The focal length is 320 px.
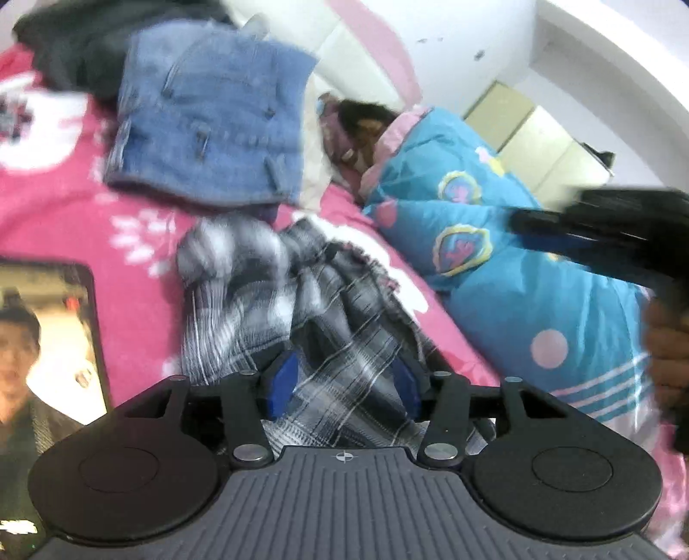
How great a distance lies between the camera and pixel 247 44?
0.27 m

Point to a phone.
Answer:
(48, 353)

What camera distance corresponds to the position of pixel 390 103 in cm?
119.6

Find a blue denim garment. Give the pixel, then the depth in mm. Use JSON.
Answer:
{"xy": [207, 125], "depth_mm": 239}

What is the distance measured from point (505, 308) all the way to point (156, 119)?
513mm

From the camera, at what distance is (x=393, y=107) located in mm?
1224

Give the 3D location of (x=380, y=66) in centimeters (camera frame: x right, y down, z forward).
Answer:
(13.2, -82.4, 102.5)

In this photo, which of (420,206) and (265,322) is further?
(420,206)

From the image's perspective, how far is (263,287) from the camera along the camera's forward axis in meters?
0.18

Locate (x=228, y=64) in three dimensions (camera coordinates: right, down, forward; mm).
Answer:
(-119, -220, 255)

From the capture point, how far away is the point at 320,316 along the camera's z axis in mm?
207

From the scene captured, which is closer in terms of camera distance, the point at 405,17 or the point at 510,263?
the point at 510,263

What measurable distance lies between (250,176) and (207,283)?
0.471 feet

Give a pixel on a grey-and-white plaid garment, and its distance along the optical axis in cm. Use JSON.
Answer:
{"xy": [302, 302], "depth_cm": 20.3}

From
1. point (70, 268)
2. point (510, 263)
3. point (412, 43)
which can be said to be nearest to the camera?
point (70, 268)

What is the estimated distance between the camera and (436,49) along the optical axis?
1.23 metres

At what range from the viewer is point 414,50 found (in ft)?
3.77

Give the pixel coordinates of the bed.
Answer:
(56, 224)

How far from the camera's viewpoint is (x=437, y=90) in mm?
1501

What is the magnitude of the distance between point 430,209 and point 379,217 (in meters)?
0.11

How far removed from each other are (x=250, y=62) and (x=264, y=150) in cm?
11.1

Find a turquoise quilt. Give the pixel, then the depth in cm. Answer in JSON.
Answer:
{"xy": [495, 241], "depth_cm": 53.3}
